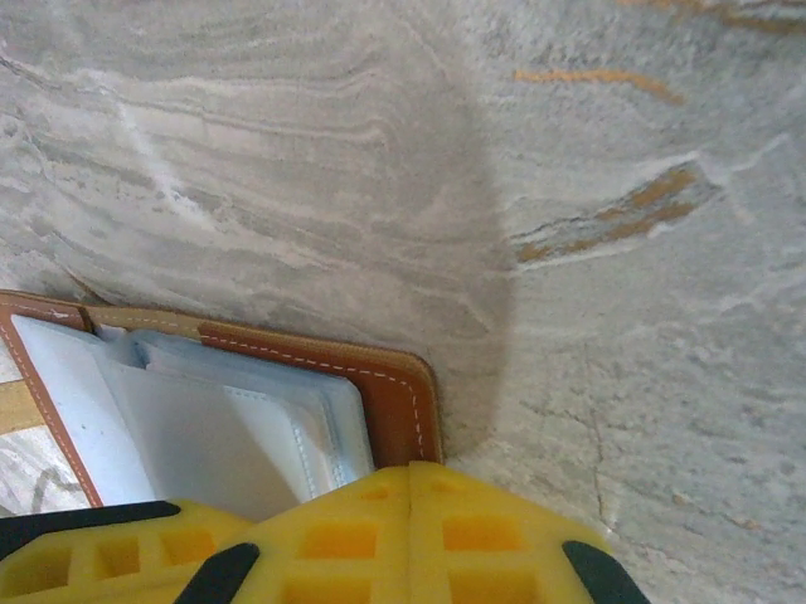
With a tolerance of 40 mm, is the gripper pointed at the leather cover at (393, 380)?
Yep.
